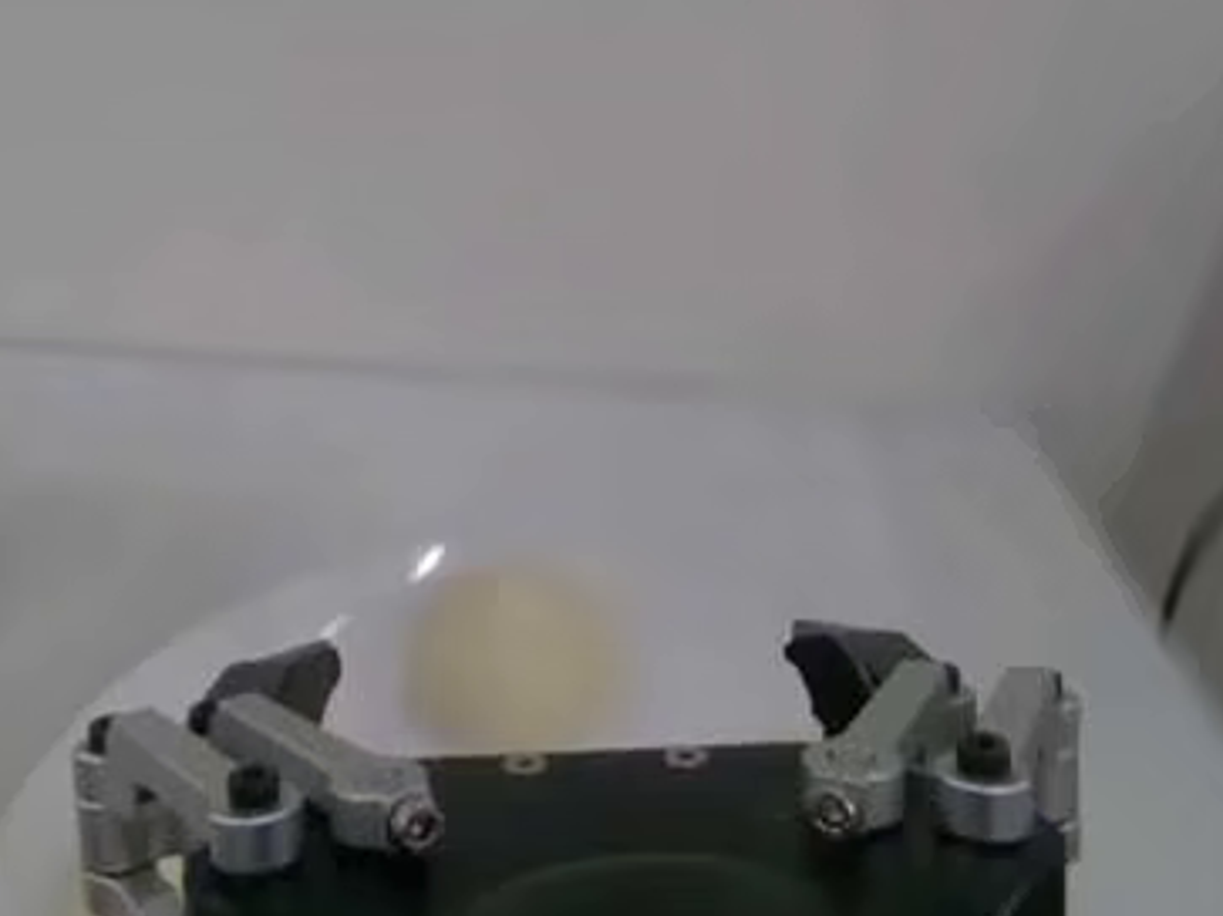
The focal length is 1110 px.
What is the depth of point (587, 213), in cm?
62.3
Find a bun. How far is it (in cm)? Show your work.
Position in the image: (517, 651)
Edges: (405, 658), (621, 658)
Size in pixels = 621 - 405 = 216 px
Real size: about 8.2 cm
Distance from the camera = focal length * real size / size in pixels = 1110 * 8.2 / 216 = 42.1 cm
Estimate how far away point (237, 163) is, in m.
0.635
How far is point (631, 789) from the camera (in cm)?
15.3
